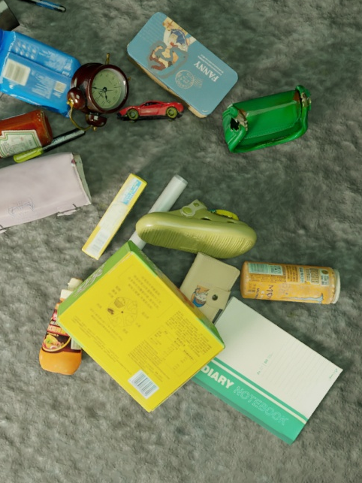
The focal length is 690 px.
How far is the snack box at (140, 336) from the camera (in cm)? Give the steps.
Edge pixels: (88, 276), (189, 380)
True span across the line of sight ≈ 21.7 cm
Span in pixels = √((189 − 88)² + (380 − 276)²) = 145 px
Depth = focal length × true span / span in pixels = 690 × 21.7 / 145 = 103.3 cm
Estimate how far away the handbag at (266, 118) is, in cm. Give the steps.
Edge pixels: (223, 131), (310, 107)
True span across the line of sight ≈ 13.9 cm
Span in pixels = √((310 − 223)² + (131 − 107)²) = 90 px
Depth = focal length × true span / span in pixels = 690 × 13.9 / 90 = 106.6 cm
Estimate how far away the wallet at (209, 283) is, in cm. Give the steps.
Edge pixels: (236, 267), (209, 320)
True span across the line of sight ≈ 9.3 cm
Span in pixels = √((236 − 209)² + (320 − 267)²) = 59 px
Depth = focal length × true span / span in pixels = 690 × 9.3 / 59 = 108.8 cm
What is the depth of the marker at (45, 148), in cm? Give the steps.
Edge pixels: (13, 161), (85, 130)
True span across the line of sight ≈ 12.5 cm
Span in pixels = √((85 − 13)² + (161 − 130)²) = 78 px
Depth = focal length × true span / span in pixels = 690 × 12.5 / 78 = 110.6 cm
